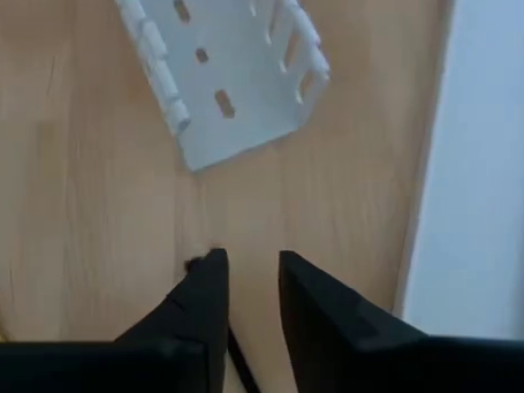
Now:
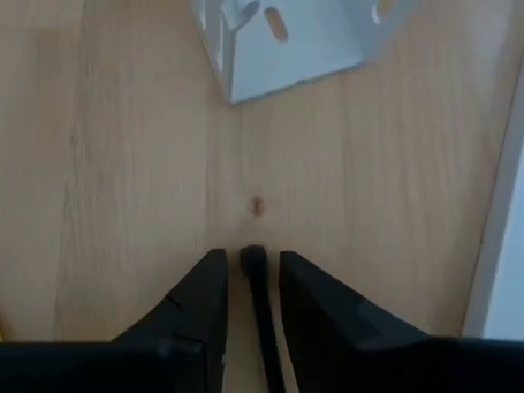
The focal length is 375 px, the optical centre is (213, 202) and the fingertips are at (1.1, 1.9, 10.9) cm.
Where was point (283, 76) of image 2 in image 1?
[231, 146]
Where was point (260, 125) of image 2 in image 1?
[215, 186]
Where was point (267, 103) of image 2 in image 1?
[221, 168]
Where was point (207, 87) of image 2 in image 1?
[173, 156]
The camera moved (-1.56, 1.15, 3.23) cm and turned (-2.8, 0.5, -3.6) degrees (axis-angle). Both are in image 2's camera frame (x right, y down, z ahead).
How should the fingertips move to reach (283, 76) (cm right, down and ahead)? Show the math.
In image 1: (231, 146)
Lens distortion: small
With the camera's turn undone = (231, 146) rotated by (2.8, -0.5, 3.6) degrees = (232, 128)
Disparity in y = 128 - 76 = 52 px
Pixels from centre = 128 - 202 = -74 px
Depth = (focal length * move down - pixels from centre * move ahead) / disparity = (375 * 1.15 - (-74) * 3.23) / 52 = (431.25 - (-239.02)) / 52 = 670.27 / 52 = 12.9 cm
Right of the camera = (x - centre x) * depth / focal length = (283 - 213) * 12.9 / 375 = 2.4 cm
Down from the camera = (y - centre y) * depth / focal length = (76 - 202) * 12.9 / 375 = -4.3 cm
From the fingertips = (right, down, depth) - fingertips = (2.4, -4.3, 12.9) - (1.1, 1.9, 10.9) = (1.3, -6.2, 2.0) cm
Is that point where the fingertips would close? no
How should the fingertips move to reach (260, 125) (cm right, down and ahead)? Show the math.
In image 1: (215, 186)
Lens distortion: small
With the camera's turn undone = (215, 186) rotated by (2.8, -0.5, 3.6) degrees = (213, 168)
Disparity in x = 213 - 260 = -47 px
Pixels from centre = 213 - 213 = 0 px
Depth = (focal length * move right - pixels from centre * move ahead) / disparity = (375 * (-1.56) - 0 * 3.23) / (-47) = (-585 - 0) / (-47) = -585 / (-47) = 12.4 cm
Right of the camera = (x - centre x) * depth / focal length = (260 - 213) * 12.4 / 375 = 1.6 cm
Down from the camera = (y - centre y) * depth / focal length = (125 - 202) * 12.4 / 375 = -2.5 cm
From the fingertips = (right, down, depth) - fingertips = (1.6, -2.5, 12.4) - (1.1, 1.9, 10.9) = (0.5, -4.4, 1.5) cm
Is that point where the fingertips would close? no
